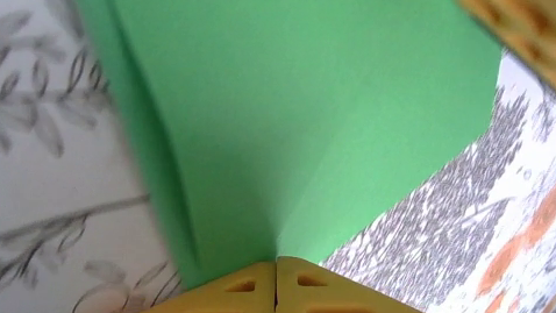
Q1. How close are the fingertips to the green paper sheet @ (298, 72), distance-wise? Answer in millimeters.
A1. 46 mm

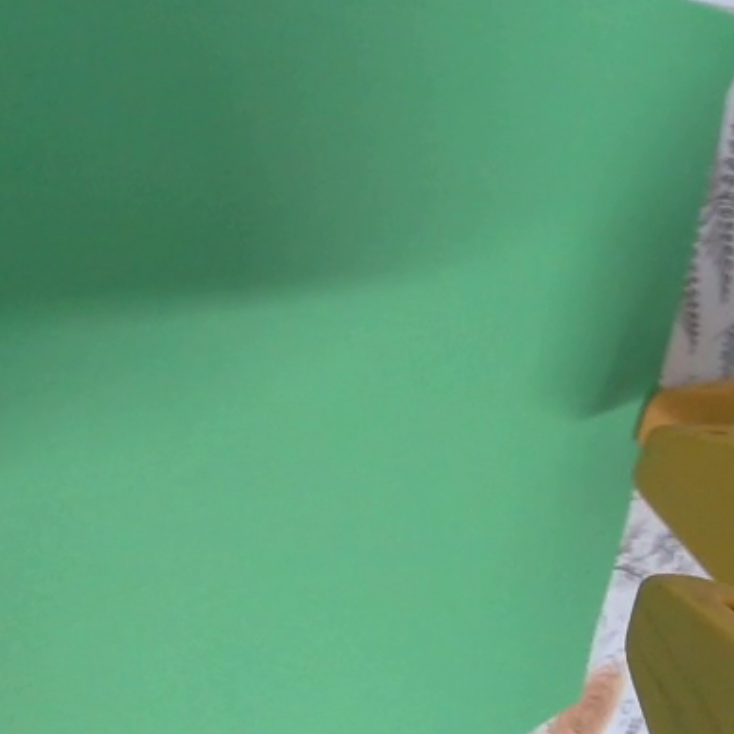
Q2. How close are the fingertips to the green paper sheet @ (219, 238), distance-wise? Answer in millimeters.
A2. 53 mm

